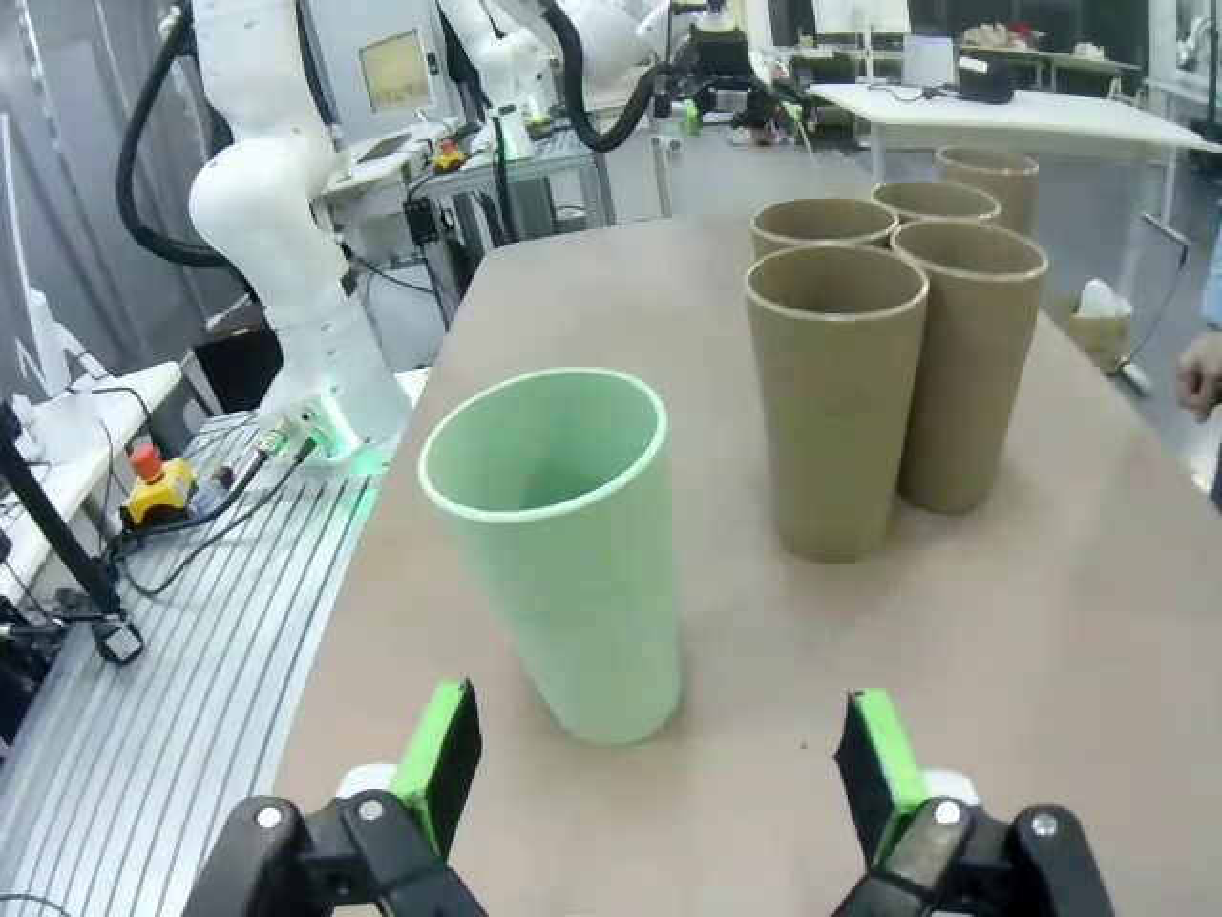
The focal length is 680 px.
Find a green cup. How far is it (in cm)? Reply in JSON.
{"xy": [564, 545], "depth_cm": 21.3}
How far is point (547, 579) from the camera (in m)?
0.22
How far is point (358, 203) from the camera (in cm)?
222.3
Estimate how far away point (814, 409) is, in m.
0.30
